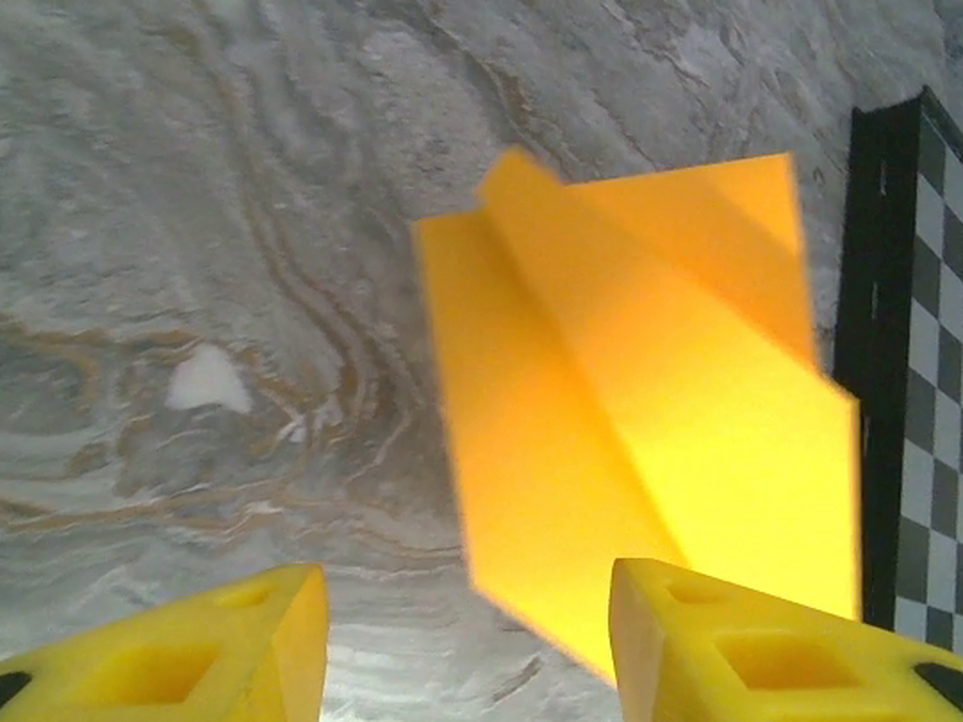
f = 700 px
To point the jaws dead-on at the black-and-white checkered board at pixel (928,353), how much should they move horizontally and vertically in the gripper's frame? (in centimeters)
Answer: right 26.2 centimeters, down 10.5 centimeters
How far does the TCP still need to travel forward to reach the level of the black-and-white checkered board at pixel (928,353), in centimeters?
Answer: 28.1 centimeters
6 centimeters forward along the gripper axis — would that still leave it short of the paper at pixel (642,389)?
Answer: yes
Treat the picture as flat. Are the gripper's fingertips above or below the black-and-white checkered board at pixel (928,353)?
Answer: below
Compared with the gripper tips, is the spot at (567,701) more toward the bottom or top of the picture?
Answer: bottom
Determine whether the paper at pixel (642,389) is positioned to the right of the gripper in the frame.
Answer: yes
